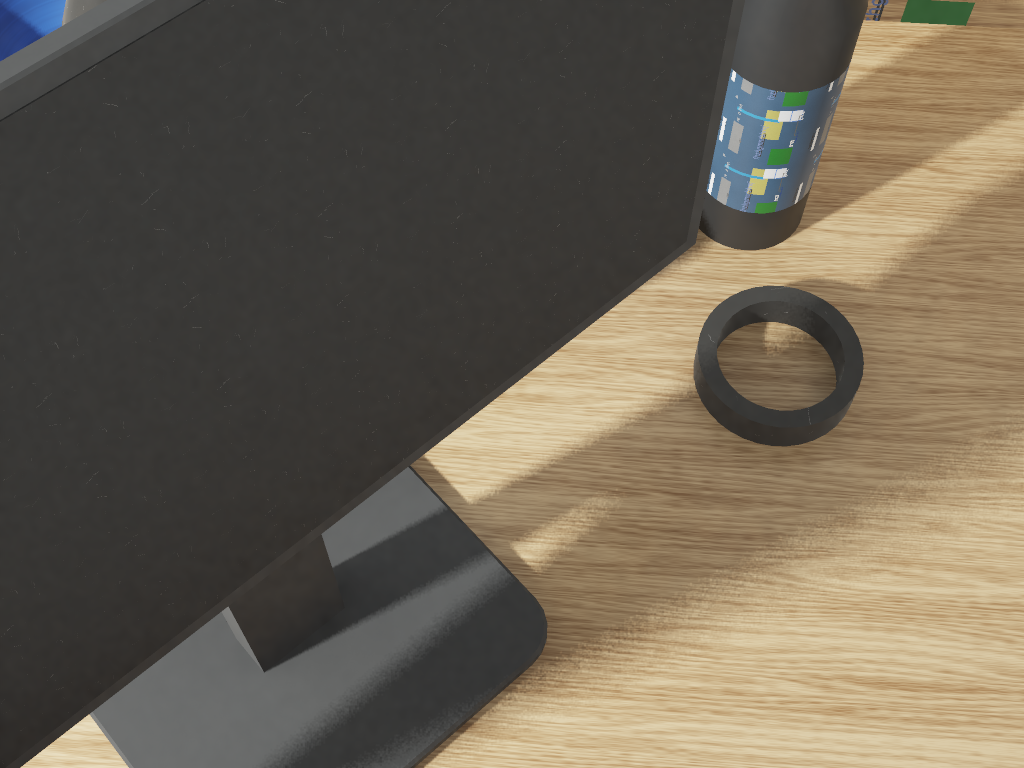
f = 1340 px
Determine whether the roll of tape is wider than 7cm. True or false?
True.

